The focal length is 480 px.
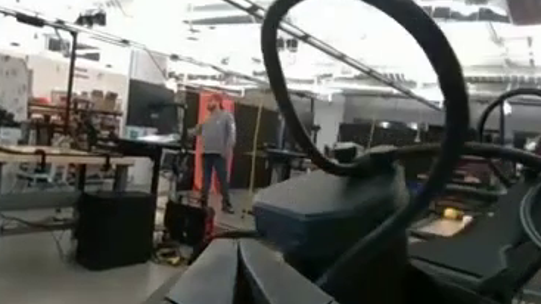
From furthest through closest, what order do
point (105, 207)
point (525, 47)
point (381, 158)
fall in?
1. point (525, 47)
2. point (105, 207)
3. point (381, 158)

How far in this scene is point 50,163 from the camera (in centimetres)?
330.4

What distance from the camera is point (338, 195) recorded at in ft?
0.746

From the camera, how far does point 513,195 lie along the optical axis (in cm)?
38.5

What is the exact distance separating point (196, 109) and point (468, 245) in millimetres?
5023

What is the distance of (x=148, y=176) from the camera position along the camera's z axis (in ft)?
14.086

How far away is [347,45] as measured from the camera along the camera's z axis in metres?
5.518

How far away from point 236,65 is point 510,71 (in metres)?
2.873

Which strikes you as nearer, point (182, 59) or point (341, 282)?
point (341, 282)

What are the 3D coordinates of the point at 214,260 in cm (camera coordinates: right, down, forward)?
(-1.1, 2.0, 8.9)

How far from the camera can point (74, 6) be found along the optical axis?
16.652 ft

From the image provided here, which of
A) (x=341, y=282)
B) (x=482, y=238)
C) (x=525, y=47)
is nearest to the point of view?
(x=341, y=282)

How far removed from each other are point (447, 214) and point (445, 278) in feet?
7.622

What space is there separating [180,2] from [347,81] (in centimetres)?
205.5

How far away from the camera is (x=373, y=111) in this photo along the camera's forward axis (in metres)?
5.560

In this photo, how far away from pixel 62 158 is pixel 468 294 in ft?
11.554

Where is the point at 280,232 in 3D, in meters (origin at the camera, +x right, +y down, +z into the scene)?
(0.004, 0.036, 0.216)

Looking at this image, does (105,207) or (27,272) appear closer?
(27,272)

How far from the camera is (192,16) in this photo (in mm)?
5527

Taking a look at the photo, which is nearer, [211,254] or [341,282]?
[211,254]

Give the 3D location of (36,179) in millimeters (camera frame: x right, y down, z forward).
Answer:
(-1970, 224, 3771)

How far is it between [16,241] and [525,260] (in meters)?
4.322

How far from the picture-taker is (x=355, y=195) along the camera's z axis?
0.224 meters
